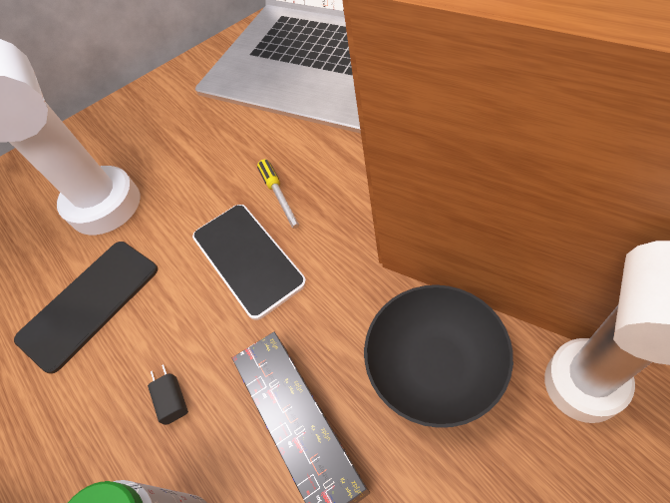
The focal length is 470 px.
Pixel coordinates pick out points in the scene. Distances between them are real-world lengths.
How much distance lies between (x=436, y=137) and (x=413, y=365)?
9.59 inches

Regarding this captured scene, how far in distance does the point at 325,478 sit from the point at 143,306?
0.300 metres

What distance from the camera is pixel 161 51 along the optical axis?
32.95 inches

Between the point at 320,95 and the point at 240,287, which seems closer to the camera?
the point at 240,287

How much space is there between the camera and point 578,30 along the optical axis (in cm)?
22.7

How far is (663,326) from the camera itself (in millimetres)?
258

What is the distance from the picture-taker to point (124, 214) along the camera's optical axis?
0.626m

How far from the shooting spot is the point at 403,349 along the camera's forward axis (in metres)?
0.483

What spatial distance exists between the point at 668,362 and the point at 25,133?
1.969 ft

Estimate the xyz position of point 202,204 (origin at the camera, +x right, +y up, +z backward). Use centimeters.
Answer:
(-17.4, 6.3, -63.6)

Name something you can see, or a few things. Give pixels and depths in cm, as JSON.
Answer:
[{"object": "bowl", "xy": [438, 356], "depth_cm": 47.3}, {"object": "phone", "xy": [249, 261], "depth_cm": 56.6}, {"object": "box", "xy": [298, 425], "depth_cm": 42.6}, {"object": "charger", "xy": [167, 397], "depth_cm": 47.9}]

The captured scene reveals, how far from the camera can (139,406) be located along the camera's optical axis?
0.501 metres

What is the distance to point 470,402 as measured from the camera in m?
0.434

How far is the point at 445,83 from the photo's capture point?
0.951ft

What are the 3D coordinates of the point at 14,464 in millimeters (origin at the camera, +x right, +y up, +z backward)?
(-317, -211, -489)

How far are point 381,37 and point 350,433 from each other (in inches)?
13.75

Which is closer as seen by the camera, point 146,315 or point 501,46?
point 501,46
